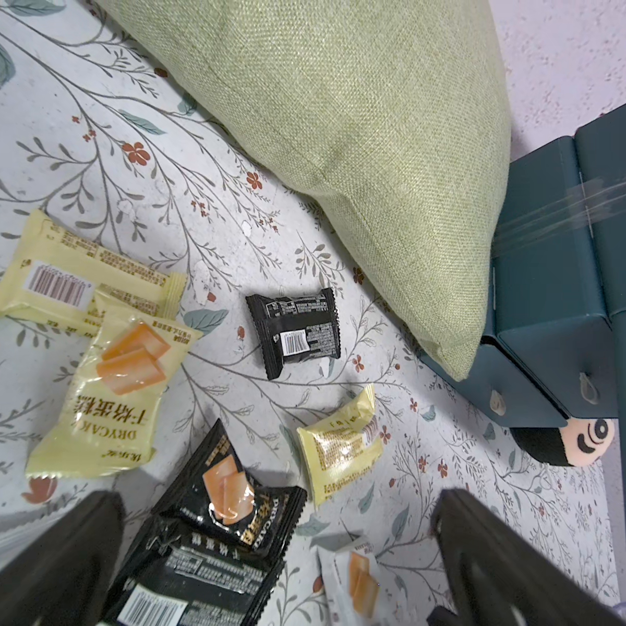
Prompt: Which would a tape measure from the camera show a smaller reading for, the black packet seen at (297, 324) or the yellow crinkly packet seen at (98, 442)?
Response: the yellow crinkly packet

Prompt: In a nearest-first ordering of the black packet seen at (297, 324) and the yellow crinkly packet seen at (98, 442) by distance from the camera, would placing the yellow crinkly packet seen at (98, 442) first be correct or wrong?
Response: correct

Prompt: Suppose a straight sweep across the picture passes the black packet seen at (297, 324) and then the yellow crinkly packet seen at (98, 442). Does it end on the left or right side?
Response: left

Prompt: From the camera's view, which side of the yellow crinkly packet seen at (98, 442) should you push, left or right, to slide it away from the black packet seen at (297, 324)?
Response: right

